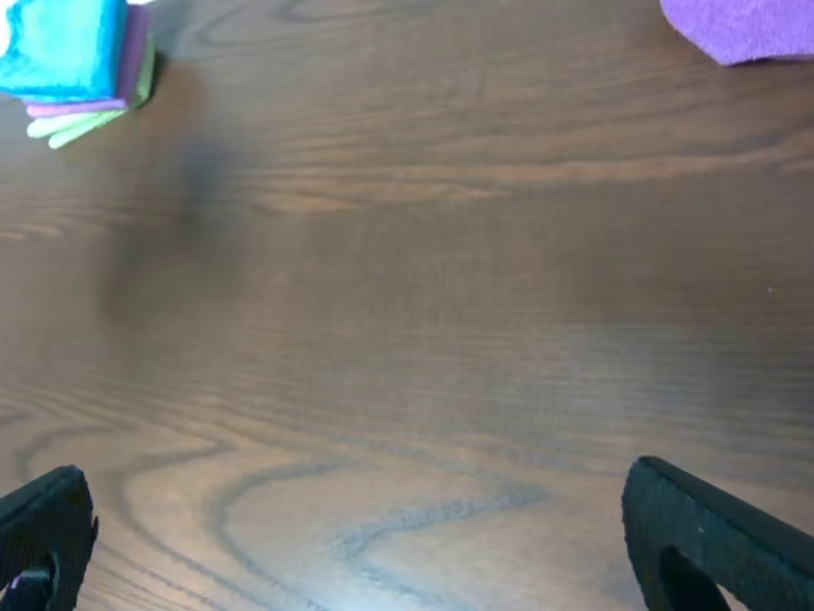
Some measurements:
fingertip-to-purple cloth at x=745, y=31 distance - 35 cm
